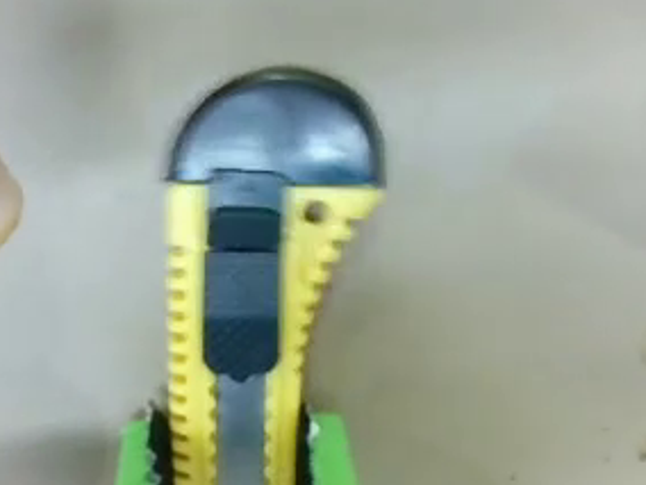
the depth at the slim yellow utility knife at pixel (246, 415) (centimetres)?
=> 14 cm
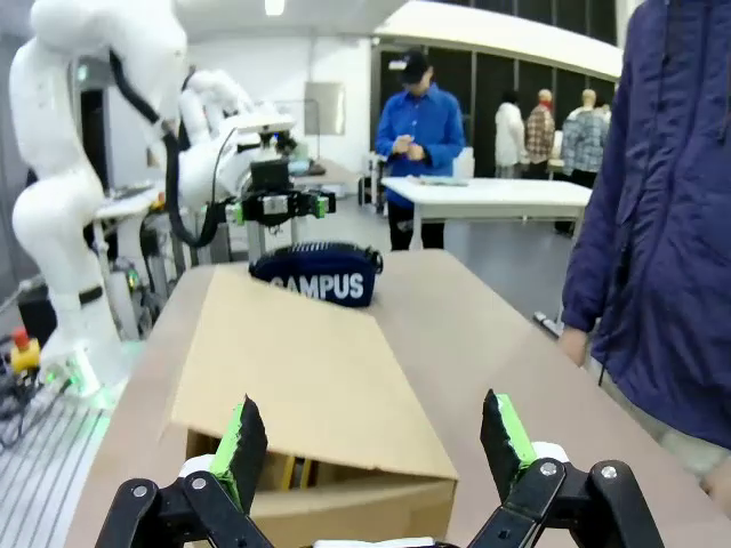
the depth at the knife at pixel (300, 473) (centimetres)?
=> 35 cm
